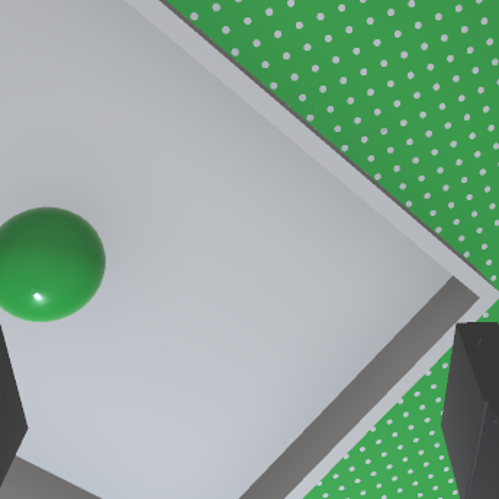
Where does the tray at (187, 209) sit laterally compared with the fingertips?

left by 3.4 centimeters

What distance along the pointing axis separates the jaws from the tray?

14.8 centimeters

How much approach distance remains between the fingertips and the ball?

10.0 centimeters

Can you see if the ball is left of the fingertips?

yes

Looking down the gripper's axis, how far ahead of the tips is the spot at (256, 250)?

14.9 centimeters

